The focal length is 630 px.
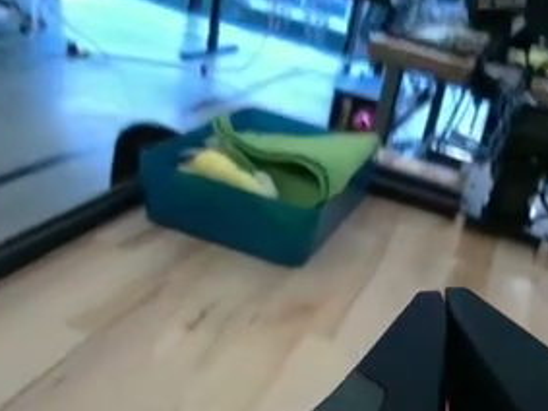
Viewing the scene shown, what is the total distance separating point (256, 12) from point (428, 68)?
9.446ft

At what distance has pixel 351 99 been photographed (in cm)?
289.7

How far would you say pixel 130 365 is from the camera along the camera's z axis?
45.0cm

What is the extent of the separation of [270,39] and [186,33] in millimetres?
696

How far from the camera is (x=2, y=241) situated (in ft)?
1.75

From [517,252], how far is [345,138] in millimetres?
245

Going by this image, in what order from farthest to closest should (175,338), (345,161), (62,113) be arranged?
(62,113), (345,161), (175,338)

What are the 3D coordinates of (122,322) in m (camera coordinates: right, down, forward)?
(-0.109, 0.087, 0.491)

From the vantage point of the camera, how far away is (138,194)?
26.34 inches

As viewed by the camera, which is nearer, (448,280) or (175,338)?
(175,338)

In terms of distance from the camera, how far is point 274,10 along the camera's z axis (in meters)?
4.49

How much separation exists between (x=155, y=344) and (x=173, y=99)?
3620mm

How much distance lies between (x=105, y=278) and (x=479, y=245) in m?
0.41

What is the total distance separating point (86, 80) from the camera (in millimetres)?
4028

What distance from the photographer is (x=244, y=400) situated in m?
0.43

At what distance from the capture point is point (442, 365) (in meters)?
0.07

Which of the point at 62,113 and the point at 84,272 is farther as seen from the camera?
the point at 62,113

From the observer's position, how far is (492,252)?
697 mm

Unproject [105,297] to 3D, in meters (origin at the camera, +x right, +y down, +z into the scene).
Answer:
(-0.128, 0.072, 0.518)

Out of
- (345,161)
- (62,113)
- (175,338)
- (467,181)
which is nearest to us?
(175,338)

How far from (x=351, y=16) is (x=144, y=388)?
4129mm

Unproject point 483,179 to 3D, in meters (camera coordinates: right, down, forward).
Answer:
(0.275, -0.035, 0.794)

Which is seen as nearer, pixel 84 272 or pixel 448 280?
pixel 84 272
